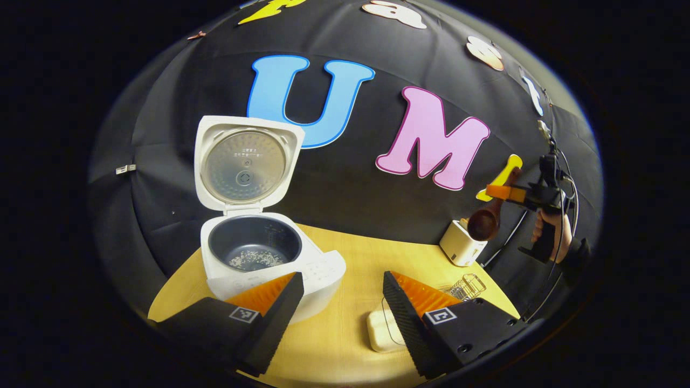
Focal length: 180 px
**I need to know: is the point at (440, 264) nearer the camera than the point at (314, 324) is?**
No

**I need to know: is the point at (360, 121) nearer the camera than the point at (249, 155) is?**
No

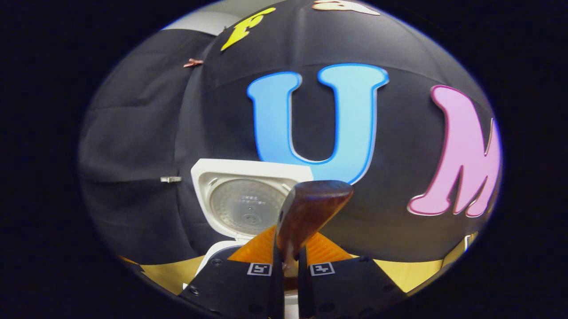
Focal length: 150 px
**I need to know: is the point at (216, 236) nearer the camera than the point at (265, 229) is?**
No

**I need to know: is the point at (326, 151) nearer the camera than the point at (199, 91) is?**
Yes

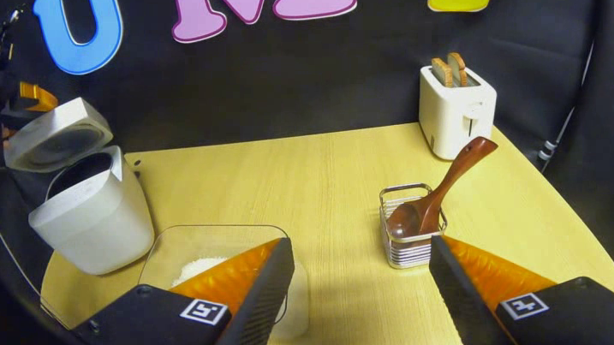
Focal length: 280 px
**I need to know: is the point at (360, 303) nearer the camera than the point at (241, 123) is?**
Yes

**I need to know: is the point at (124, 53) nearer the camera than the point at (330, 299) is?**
No

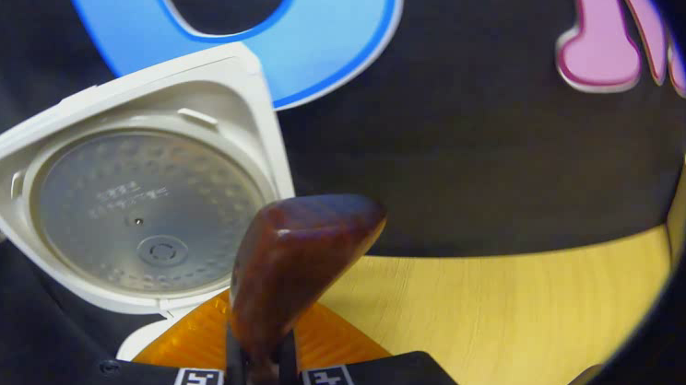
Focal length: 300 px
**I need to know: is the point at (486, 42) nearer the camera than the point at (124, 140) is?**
No

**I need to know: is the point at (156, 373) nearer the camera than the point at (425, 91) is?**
Yes

